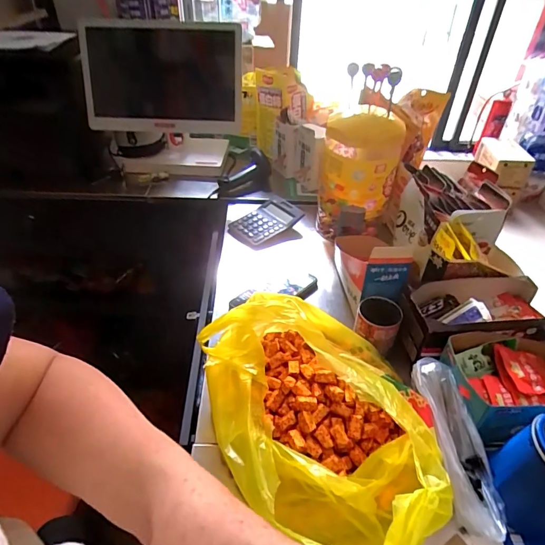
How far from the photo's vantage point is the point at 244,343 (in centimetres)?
49.6

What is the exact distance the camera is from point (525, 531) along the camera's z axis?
429 millimetres

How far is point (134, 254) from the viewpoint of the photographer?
113.7 centimetres

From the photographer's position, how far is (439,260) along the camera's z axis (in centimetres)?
61.0

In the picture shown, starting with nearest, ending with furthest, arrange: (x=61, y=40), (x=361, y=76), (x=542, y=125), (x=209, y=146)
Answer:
(x=361, y=76)
(x=61, y=40)
(x=209, y=146)
(x=542, y=125)

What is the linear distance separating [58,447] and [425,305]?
0.524 meters

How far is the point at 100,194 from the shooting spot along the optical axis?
3.082ft

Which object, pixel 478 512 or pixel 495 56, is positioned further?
pixel 495 56

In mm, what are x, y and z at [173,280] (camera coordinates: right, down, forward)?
(-298, 23, 1206)

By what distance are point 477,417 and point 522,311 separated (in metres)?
0.230

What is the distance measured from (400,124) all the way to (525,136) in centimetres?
185.8

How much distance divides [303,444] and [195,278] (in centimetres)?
82.2

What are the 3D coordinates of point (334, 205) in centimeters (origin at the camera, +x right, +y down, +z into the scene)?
(11.6, -12.6, 75.5)

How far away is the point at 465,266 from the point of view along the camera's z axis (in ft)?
1.945

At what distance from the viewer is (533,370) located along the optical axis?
541 millimetres

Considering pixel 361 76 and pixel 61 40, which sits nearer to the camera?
pixel 361 76

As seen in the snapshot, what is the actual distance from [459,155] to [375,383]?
2040 mm

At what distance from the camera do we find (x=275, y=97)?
0.903 m

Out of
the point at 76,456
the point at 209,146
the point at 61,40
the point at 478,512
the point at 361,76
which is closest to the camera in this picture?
the point at 76,456

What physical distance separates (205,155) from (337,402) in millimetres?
753

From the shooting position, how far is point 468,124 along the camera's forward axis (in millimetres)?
2207

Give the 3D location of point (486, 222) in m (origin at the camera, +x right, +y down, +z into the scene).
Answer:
(0.354, -0.083, 0.664)

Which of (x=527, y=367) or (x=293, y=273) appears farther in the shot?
(x=293, y=273)
